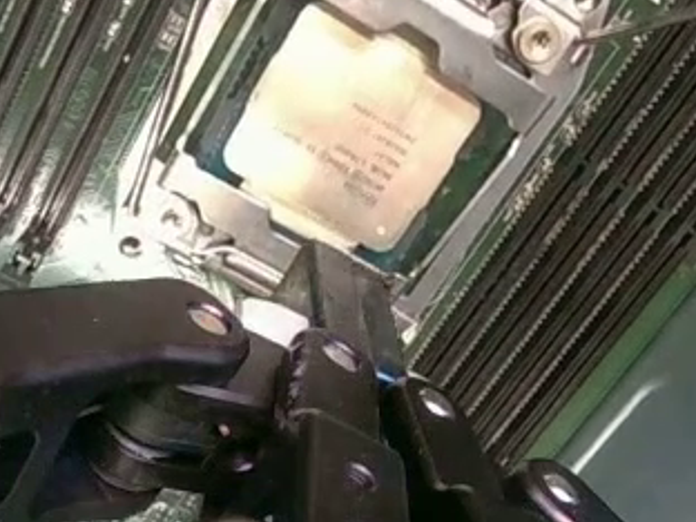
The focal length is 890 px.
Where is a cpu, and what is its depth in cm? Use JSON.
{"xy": [353, 128], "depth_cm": 18.4}
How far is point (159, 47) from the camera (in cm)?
18.2
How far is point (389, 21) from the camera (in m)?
0.176
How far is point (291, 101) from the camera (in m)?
0.181
